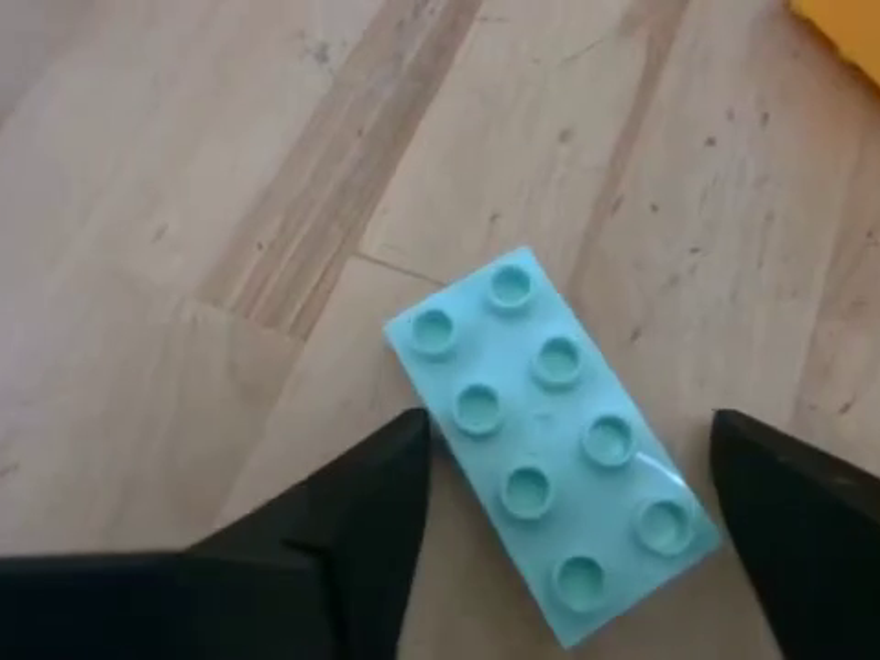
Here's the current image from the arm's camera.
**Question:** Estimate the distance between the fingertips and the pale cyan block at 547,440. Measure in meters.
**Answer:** My estimate: 0.013 m.

